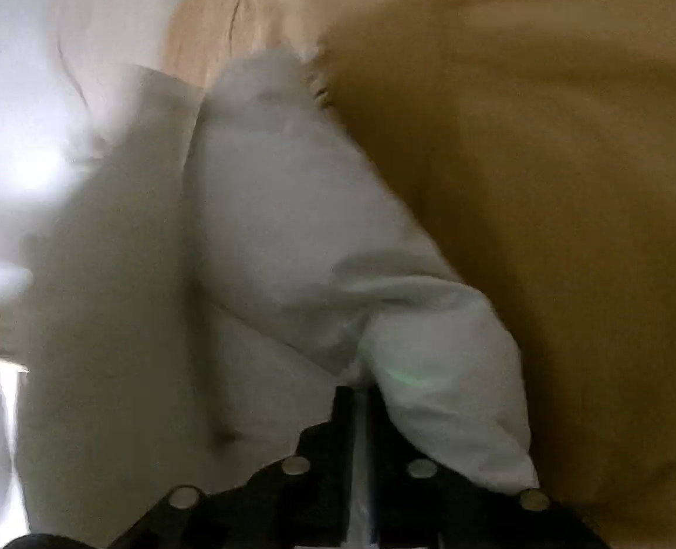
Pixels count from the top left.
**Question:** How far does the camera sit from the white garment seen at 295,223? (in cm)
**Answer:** 11.3 cm

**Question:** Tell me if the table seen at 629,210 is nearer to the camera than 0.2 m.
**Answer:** yes

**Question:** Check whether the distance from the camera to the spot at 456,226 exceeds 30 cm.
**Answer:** no

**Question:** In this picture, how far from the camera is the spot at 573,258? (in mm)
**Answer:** 87 mm

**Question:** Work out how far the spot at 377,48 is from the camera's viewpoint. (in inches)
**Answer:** 6.2 in

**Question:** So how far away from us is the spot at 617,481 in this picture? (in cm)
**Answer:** 6.6 cm

